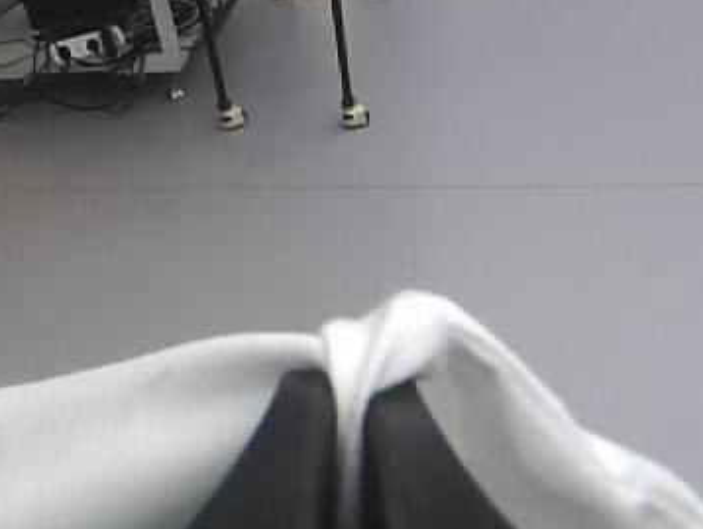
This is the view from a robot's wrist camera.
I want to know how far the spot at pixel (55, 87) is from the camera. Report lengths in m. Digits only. 2.9
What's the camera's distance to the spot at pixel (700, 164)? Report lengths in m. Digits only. 2.2
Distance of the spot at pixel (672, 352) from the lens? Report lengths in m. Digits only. 1.8
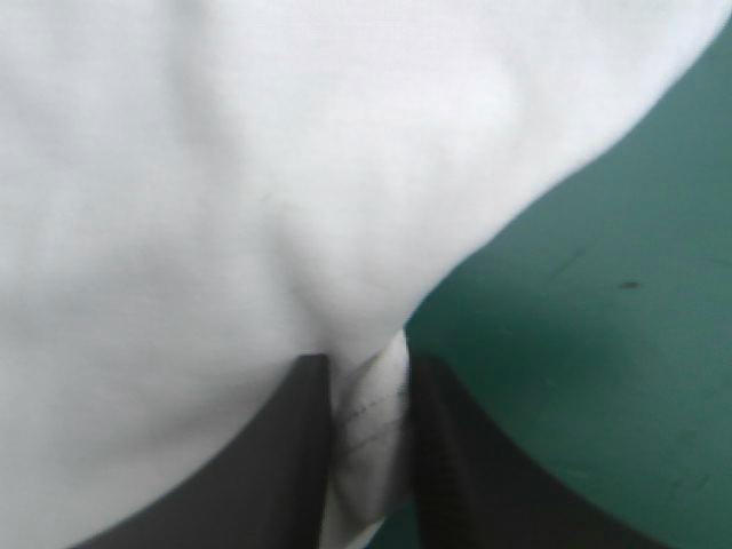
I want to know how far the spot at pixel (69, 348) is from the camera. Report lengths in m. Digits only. 0.1
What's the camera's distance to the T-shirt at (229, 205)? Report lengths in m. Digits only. 0.1
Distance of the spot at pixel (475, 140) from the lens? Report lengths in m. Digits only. 0.1
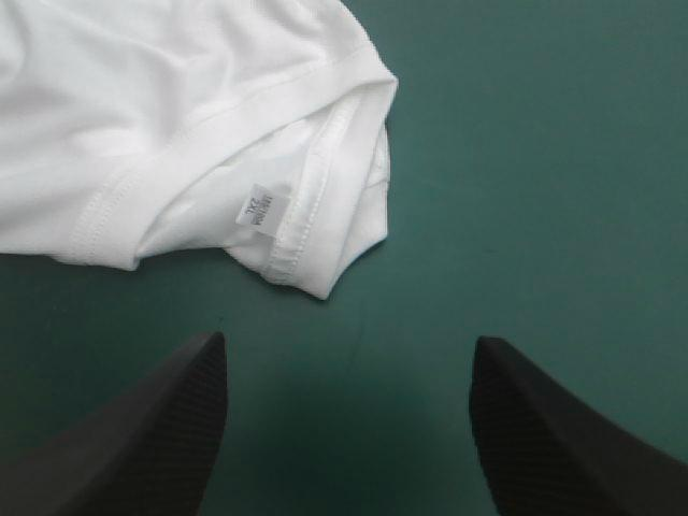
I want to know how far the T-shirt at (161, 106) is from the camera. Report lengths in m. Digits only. 0.2
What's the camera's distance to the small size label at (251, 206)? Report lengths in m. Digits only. 0.2
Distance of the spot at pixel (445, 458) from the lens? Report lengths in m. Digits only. 0.2
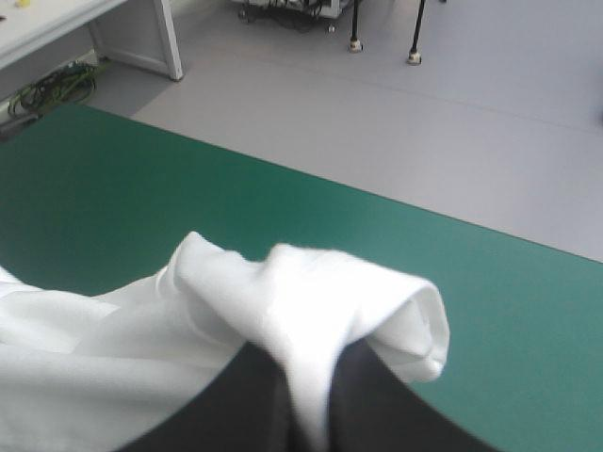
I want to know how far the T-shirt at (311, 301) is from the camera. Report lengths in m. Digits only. 0.1
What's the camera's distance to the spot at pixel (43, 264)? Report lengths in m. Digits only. 0.7
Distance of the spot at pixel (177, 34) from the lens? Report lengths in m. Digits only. 2.8
